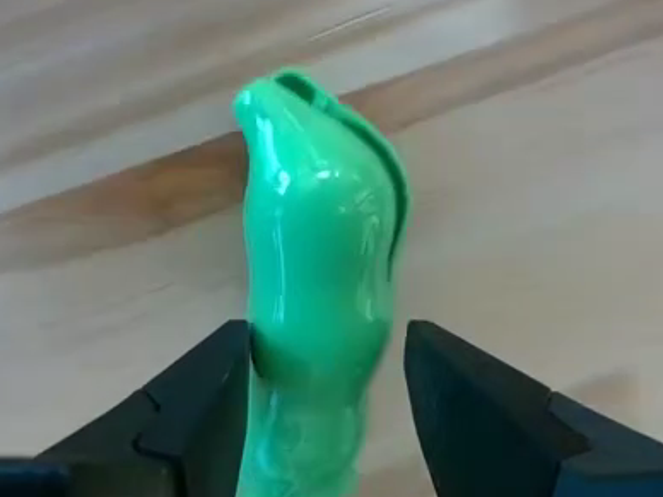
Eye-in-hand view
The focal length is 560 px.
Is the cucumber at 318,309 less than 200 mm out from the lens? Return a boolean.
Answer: True
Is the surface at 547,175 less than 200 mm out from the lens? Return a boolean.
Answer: True
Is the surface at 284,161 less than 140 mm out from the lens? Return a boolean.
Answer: True
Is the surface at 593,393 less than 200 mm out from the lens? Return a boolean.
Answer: True
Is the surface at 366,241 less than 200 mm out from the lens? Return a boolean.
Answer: True
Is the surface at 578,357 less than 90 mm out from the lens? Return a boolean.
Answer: False
